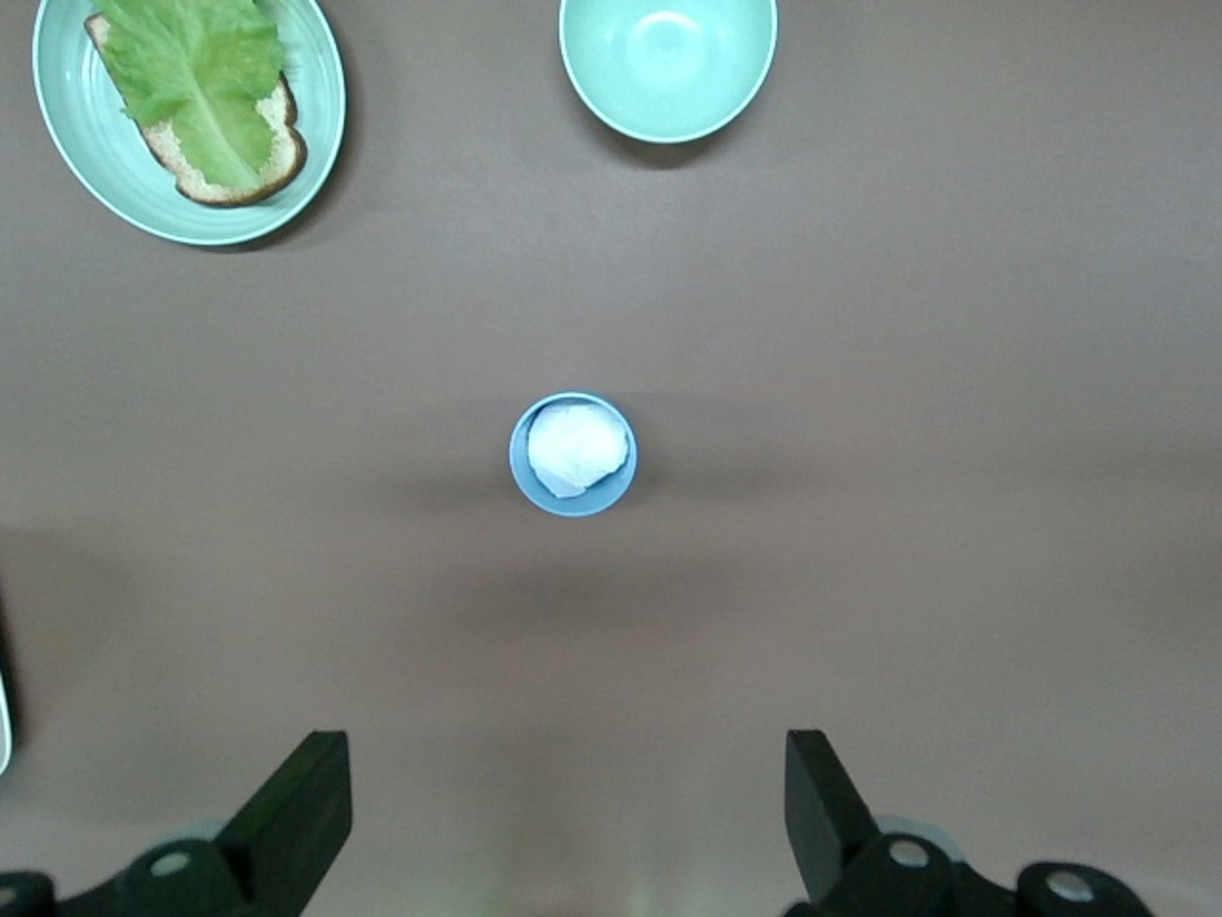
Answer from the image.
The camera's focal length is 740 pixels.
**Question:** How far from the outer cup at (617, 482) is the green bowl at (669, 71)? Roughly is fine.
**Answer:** 28 cm

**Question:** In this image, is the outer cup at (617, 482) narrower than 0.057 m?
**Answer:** no

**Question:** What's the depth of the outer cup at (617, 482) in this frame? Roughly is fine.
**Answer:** 49 cm

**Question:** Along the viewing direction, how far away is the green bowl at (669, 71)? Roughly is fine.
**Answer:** 50 cm

